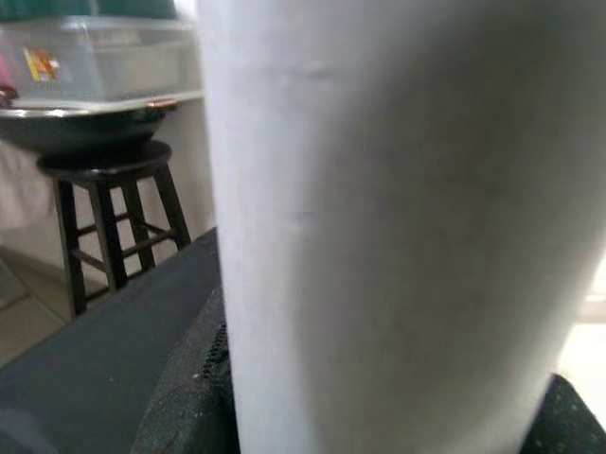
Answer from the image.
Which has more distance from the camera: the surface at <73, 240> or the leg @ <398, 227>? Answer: The surface at <73, 240>
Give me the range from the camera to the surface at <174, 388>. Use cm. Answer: 6.3 cm
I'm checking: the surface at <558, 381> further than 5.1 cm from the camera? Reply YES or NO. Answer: YES
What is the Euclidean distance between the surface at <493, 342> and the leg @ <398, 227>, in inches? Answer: 1.0 in
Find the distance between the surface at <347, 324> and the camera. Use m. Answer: 0.052 m
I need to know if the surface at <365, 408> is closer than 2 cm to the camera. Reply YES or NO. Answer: NO
